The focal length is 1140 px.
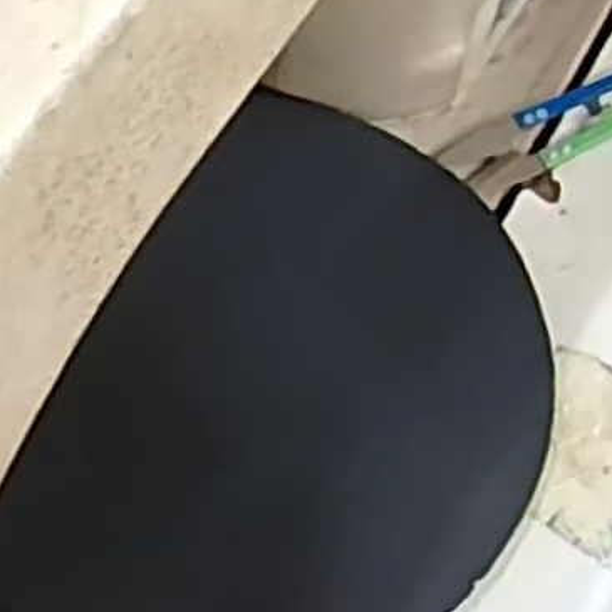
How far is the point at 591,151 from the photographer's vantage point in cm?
41.3

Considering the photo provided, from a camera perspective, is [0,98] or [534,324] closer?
[0,98]

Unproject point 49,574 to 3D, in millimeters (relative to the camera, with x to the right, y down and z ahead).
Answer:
(-78, 82, 341)

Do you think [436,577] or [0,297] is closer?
[0,297]

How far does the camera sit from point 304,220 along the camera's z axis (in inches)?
15.29

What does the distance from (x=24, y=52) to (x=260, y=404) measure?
0.221m

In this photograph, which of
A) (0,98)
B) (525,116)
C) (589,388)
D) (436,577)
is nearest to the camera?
(0,98)

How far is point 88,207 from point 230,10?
0.041 m

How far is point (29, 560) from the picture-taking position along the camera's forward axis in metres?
0.342

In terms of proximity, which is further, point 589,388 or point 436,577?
point 589,388

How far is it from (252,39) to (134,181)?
0.034 meters

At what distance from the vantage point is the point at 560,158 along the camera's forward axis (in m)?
0.411

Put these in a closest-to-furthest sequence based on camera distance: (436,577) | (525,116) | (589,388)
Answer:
(436,577)
(589,388)
(525,116)

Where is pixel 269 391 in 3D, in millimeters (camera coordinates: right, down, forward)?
(-12, 28, 369)

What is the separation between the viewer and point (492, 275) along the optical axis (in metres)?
0.385

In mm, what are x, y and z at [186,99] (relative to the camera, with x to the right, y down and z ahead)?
(-19, -33, 186)

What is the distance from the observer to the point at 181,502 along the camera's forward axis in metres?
0.354

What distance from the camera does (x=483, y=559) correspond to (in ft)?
1.137

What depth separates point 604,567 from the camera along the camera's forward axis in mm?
358

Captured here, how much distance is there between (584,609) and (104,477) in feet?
0.513

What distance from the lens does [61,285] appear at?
0.580ft
